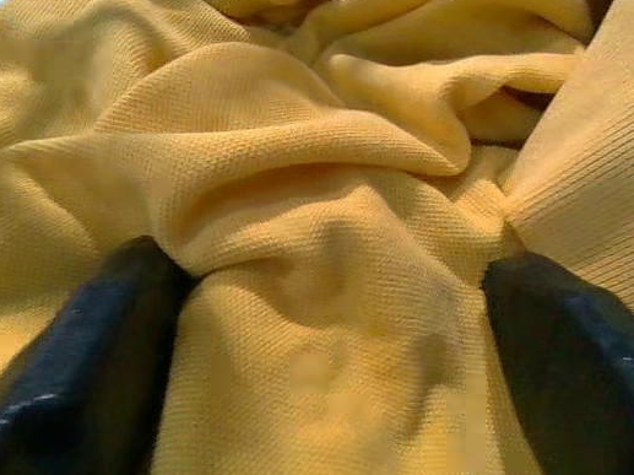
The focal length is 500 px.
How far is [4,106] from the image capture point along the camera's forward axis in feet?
0.385

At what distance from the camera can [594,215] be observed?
0.096 m

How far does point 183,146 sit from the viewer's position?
86 millimetres

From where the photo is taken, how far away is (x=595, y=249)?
0.097 meters

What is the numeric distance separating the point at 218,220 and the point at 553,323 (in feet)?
0.184

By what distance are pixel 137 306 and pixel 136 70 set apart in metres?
0.063

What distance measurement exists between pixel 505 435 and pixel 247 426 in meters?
0.047

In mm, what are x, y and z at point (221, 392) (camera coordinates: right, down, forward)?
(-14, 23, 73)

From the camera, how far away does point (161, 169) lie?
83 mm

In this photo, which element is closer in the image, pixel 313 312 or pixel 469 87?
pixel 313 312

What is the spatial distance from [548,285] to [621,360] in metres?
0.019

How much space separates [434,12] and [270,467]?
0.110 m

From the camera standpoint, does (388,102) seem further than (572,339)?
Yes

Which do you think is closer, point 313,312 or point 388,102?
point 313,312

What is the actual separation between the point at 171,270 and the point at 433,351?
4.9 centimetres

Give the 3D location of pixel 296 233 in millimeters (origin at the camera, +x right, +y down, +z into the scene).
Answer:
(-4, -1, 86)

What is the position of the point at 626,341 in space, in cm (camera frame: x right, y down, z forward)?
(4.1, 1.4, 6.8)

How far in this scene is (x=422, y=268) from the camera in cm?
9.3

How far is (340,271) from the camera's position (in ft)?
0.298

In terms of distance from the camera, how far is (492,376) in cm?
9.4

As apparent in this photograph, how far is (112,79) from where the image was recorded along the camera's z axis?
11.1 centimetres
